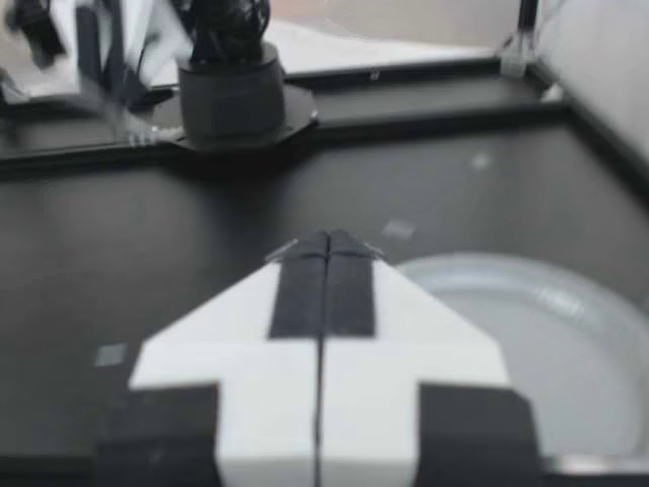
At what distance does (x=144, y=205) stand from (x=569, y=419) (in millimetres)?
477

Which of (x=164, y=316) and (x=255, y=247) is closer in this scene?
(x=164, y=316)

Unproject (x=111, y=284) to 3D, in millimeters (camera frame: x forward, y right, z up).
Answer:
(589, -191, -29)

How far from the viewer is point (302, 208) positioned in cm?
68.7

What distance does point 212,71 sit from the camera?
75.2cm

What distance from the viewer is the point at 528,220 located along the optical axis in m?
0.650

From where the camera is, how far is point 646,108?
735 millimetres

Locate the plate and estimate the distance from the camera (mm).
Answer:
[527, 279], 555 mm

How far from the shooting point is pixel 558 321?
0.524m

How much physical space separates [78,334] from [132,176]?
0.922 ft

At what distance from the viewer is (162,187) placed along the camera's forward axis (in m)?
0.739

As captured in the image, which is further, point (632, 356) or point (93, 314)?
point (93, 314)

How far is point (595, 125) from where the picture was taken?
787 mm

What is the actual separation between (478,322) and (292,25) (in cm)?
84.5

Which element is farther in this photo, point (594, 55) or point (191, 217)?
point (594, 55)

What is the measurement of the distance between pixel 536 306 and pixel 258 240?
26.8cm

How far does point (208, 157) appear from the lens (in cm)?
77.5

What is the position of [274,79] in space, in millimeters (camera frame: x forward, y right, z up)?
(780, -57, 209)
